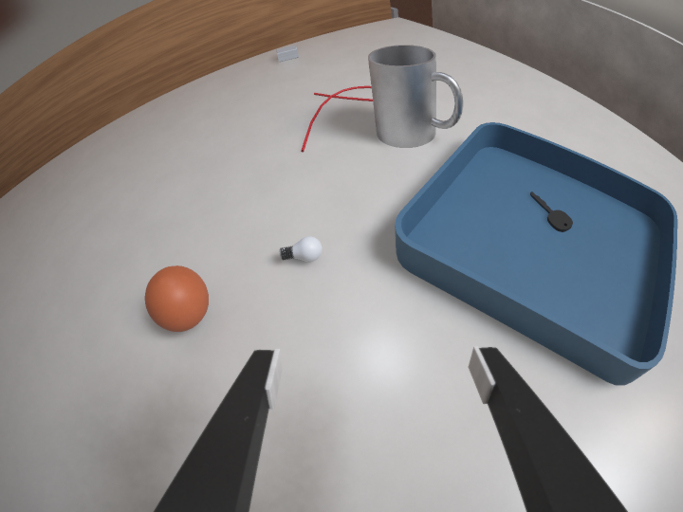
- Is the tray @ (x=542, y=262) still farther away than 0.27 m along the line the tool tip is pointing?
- No
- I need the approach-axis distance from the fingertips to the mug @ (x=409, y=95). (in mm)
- About 298 mm
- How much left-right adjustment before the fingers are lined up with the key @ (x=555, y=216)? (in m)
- Right by 0.195 m
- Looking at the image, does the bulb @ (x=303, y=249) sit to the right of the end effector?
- No
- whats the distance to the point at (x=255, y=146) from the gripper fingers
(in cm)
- About 41.1 cm
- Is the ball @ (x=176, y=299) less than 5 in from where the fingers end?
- No
